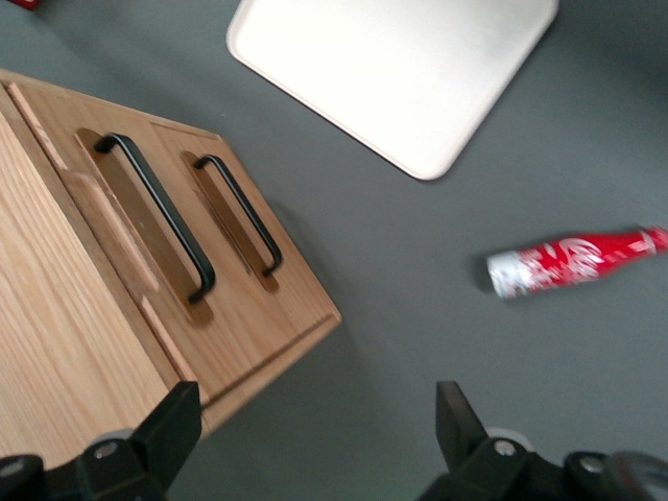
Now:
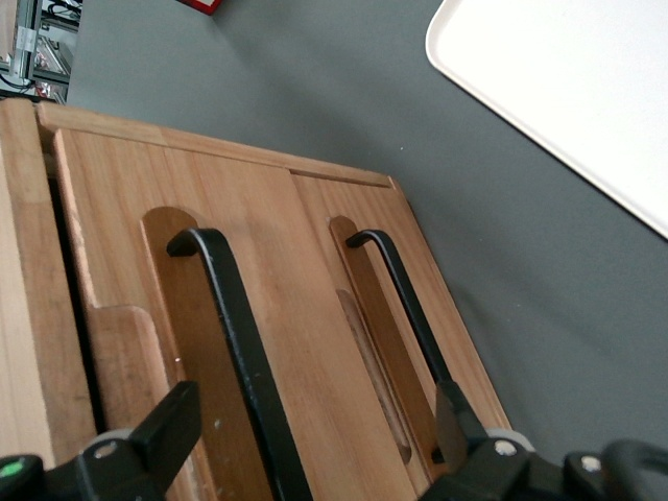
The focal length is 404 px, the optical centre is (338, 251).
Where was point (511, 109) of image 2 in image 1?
[286, 84]
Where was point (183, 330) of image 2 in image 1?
[113, 185]
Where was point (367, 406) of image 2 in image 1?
[220, 241]
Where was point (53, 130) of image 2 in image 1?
[7, 84]
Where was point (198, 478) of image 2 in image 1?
[139, 244]
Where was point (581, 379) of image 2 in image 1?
[346, 236]
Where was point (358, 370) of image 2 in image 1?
[212, 225]
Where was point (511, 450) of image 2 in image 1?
on the gripper
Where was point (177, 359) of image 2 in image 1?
[115, 198]
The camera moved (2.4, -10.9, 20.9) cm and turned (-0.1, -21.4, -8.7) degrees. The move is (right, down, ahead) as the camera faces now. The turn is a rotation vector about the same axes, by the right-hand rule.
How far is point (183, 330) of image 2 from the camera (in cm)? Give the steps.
In image 1: (113, 185)
Lens distortion: small
With the camera's turn undone = (113, 185) rotated by (0.1, 21.4, 8.7) degrees = (293, 173)
Shift in y = 173 - 330 = -157 px
Pixels from centre = 173 - 251 = -78 px
Depth = (focal length * move down - pixels from centre * move ahead) / shift = (404 * (-10.9) - (-78) * 20.9) / (-157) = (-4403.6 - (-1630.2)) / (-157) = -2773.4 / (-157) = 17.7 cm
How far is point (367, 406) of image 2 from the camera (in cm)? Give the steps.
In image 1: (220, 241)
Lens distortion: small
With the camera's turn undone = (220, 241) rotated by (0.1, 21.4, 8.7) degrees = (376, 235)
Shift in y = 235 - 406 = -171 px
Pixels from centre = 235 - 251 = -16 px
Depth = (focal length * move down - pixels from centre * move ahead) / shift = (404 * (-10.9) - (-16) * 20.9) / (-171) = (-4403.6 - (-334.4)) / (-171) = -4069.2 / (-171) = 23.8 cm
